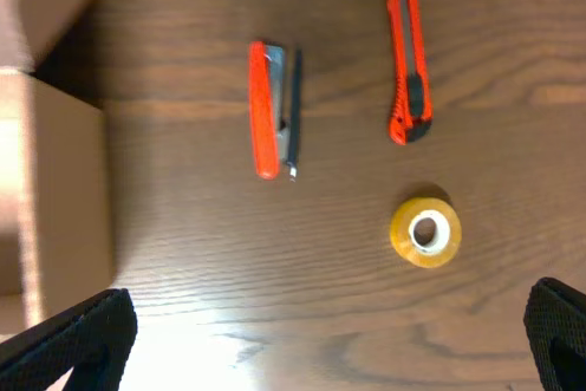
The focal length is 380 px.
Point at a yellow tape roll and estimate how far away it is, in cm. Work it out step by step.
Pixel: (429, 255)
Edge pixels: (390, 232), (461, 232)
Apparent size = 461 - 390 = 71 px
Actual size ≈ 5.8 cm
Depth = focal length * actual size / apparent size = 380 * 5.8 / 71 = 31.0 cm
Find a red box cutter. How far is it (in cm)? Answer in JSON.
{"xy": [408, 125], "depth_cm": 31.5}
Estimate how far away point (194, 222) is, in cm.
29.7
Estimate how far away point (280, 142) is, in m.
0.291
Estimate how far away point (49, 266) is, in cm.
19.9
